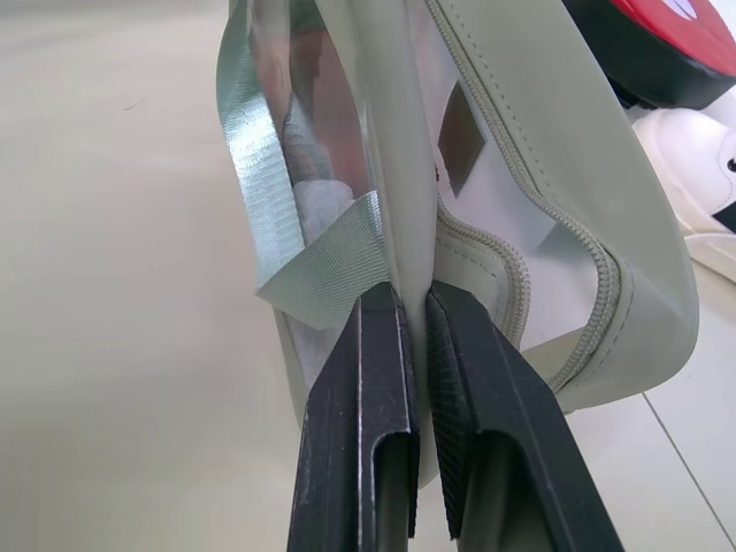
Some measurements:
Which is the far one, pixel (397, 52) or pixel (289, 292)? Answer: pixel (289, 292)
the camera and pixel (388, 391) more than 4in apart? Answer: no
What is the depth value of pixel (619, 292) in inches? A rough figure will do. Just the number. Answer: 4
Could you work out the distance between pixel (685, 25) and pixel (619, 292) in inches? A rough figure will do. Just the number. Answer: 17
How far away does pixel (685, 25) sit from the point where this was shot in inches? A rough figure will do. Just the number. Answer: 15
